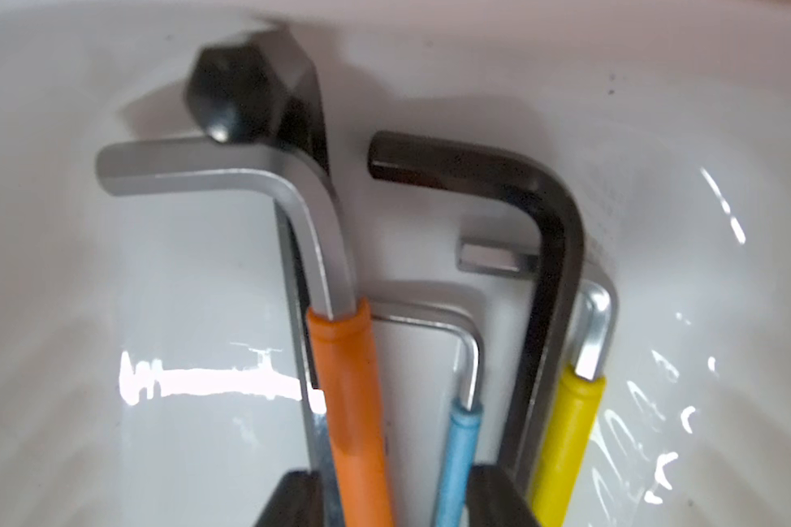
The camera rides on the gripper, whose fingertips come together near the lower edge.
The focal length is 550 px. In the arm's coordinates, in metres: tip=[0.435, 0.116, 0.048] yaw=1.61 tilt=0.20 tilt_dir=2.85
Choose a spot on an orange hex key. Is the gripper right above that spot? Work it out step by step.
Orange hex key: at (352, 397)
Going straight down, the gripper lands at: (382, 458)
Offset right in the image ≈ -0.006 m
Offset up in the image ≈ 0.014 m
Image right, in the arm's axes = (cos(yaw), sin(yaw)) = (cos(1.61), sin(1.61)) = (-0.039, 0.999)
Image up, in the arm's axes = (-sin(yaw), cos(yaw)) = (-0.999, -0.039)
Move = offset right × image right + offset up × image up = -0.006 × (-0.039, 0.999) + 0.014 × (-0.999, -0.039) = (-0.014, -0.007) m
Goal = tip + move = (0.435, 0.116) + (-0.014, -0.007) = (0.421, 0.109) m
Distance to move = √((-0.014)² + (-0.007)²) = 0.016 m
Lined up (within 0.02 m)? 0.016 < 0.02, so yes
